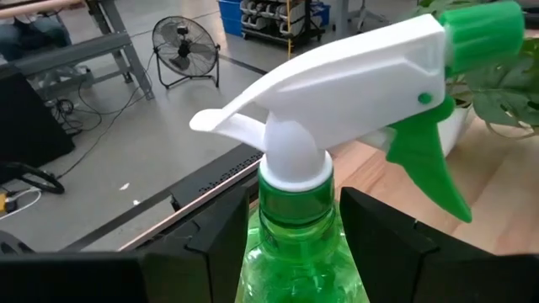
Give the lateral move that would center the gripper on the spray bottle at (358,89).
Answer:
Right by 1.5 centimetres
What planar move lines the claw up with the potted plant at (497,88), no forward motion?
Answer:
Right by 13.0 centimetres; up by 3.6 centimetres
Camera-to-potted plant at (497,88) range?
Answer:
Approx. 16.8 centimetres
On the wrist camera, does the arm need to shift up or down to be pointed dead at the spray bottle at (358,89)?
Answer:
Up
